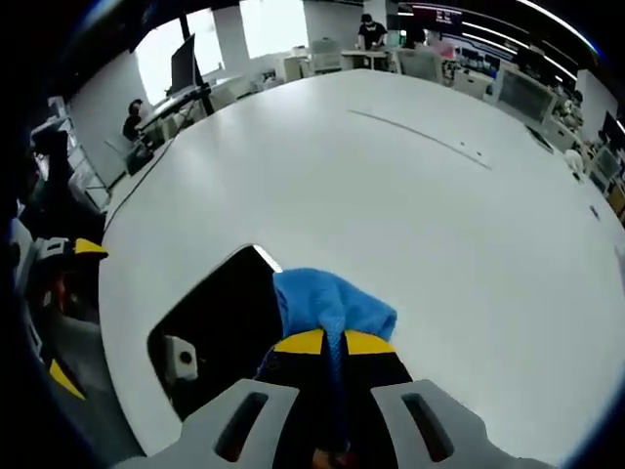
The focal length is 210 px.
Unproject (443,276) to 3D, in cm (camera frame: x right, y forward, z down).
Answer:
(9.8, 14.9, 3.0)

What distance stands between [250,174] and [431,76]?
6.586 ft

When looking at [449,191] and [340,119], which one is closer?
[449,191]

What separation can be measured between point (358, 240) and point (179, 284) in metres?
0.181

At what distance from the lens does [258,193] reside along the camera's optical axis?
8.98 inches

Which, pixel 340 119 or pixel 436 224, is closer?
pixel 436 224

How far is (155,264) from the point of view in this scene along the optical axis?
0.184 meters

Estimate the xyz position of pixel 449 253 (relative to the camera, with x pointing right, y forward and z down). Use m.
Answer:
(0.111, 0.160, 0.013)

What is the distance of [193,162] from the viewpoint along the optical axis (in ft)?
1.027

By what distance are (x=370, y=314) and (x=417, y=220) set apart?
0.112 m

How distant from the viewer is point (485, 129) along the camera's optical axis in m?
0.323

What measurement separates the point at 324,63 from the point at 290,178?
3545 mm

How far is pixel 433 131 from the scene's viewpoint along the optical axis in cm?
29.8

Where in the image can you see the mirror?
(220, 323)

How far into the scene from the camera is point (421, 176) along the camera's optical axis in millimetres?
222

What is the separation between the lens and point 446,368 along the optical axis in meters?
0.106

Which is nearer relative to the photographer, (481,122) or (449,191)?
(449,191)

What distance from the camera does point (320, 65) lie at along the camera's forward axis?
2.456 meters

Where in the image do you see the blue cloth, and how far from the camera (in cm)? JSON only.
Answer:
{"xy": [328, 302], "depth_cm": 12.0}
